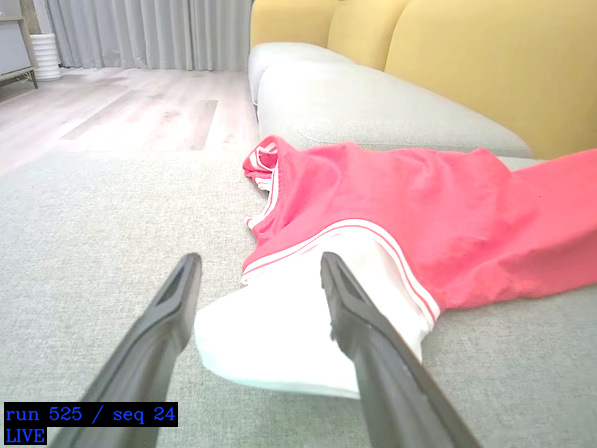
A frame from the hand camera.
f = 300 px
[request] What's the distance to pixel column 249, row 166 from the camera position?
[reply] Somewhere near 341 mm.
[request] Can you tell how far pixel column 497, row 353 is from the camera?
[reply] Pixel column 497, row 353 sits about 194 mm away.
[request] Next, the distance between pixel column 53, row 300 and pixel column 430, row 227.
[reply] Roughly 282 mm in a straight line.
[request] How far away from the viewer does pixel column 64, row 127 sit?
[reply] I'd say 1521 mm.
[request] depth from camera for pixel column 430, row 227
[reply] Estimated at 256 mm.
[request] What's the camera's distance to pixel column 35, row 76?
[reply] Pixel column 35, row 76 sits about 2225 mm away.
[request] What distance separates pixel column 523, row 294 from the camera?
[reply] 225 mm from the camera.
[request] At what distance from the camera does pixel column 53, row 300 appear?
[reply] The camera is 179 mm from pixel column 53, row 300.
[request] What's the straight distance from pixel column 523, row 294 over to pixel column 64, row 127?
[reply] About 2022 mm, straight-line.
